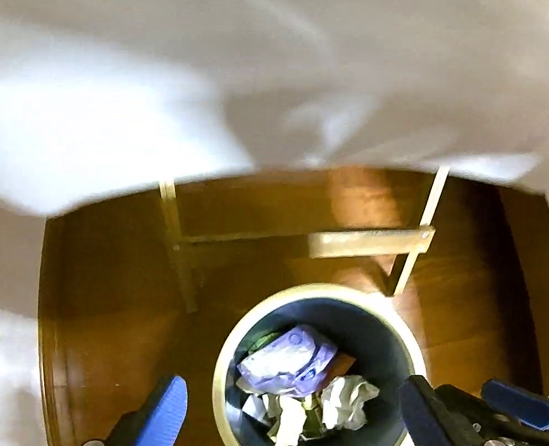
measured depth of the spot at pixel 379,429 (centimetres): 37.1
range the spot at pixel 423,319 to the spot at pixel 77,386 (centimetres): 70.4
the spot at pixel 512,349 distance from lens (centimetres): 61.0
less depth (the spot at pixel 201,349 vs the spot at pixel 224,362): spot at pixel 224,362
